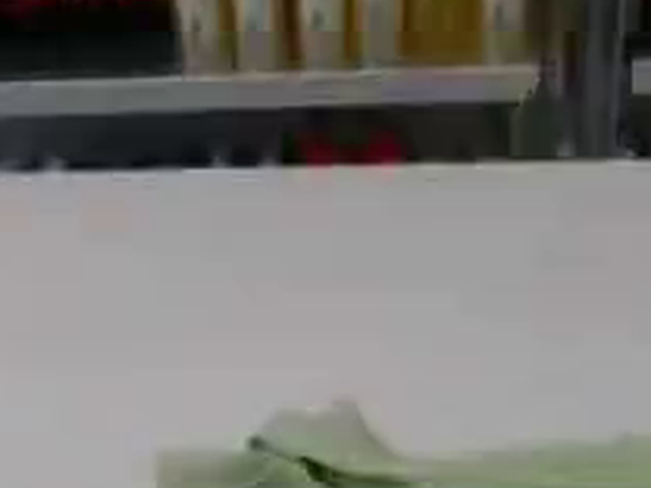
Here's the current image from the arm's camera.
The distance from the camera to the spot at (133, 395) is 33.9 centimetres.
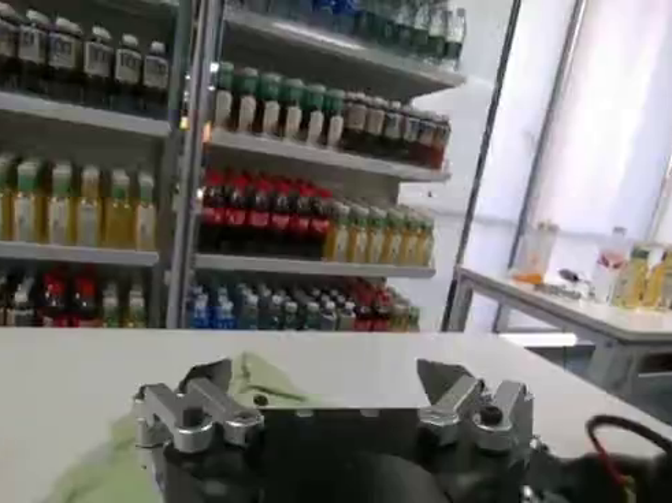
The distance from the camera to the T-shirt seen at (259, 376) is 51.3 centimetres.
